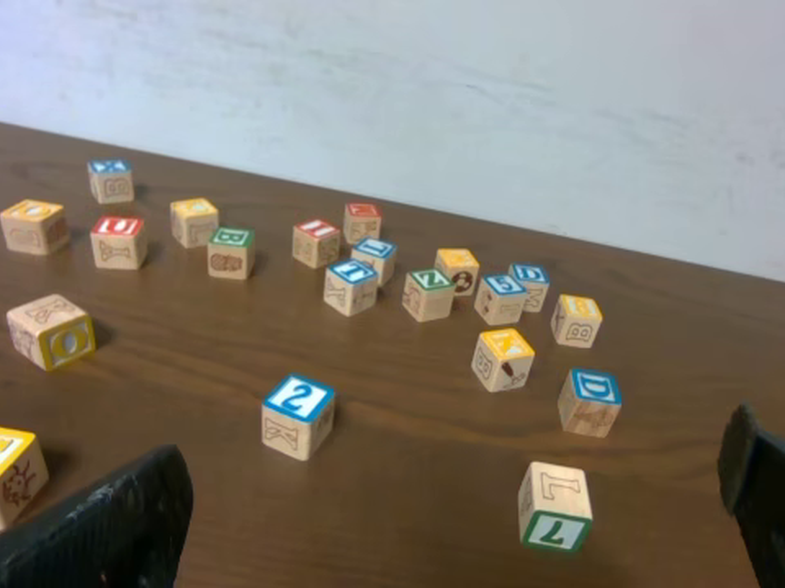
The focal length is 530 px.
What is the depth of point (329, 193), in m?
0.600
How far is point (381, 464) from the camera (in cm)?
29.9
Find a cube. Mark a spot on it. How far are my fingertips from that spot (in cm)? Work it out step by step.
Where the fingertips would meet: pixel (444, 486), depth ~ 9.5 cm
Cube: pixel (300, 402), depth ~ 28.7 cm
Forward = object depth - fingertip depth = 28.7 - 9.5 = 19.2 cm
Right of the fingertips ~ -7.9 cm
Down from the fingertips ~ 2.5 cm
Total distance = sqrt(forward**2 + right**2 + down**2) = sqrt(19.2**2 + (-7.9)**2 + 2.5**2) = 20.9 cm
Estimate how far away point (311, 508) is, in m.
0.268
